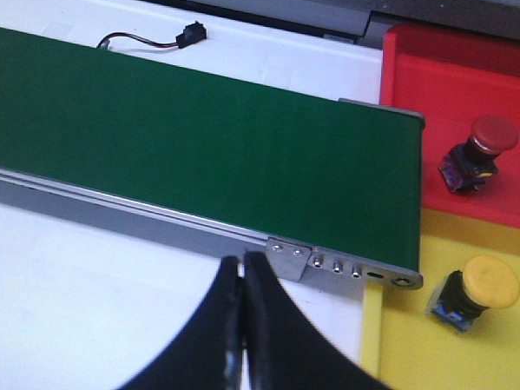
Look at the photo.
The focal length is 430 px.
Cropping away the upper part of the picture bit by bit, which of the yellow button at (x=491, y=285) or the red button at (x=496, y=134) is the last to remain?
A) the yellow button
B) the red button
A) the yellow button
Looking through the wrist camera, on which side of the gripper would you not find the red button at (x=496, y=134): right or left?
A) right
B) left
B) left
